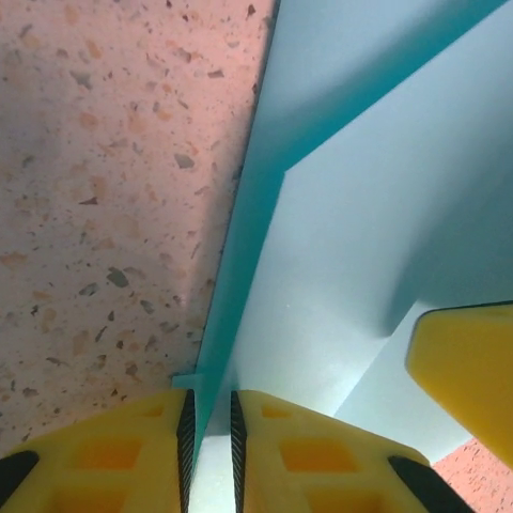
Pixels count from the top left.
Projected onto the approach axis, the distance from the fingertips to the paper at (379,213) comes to 3 cm.
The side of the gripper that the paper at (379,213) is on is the right.
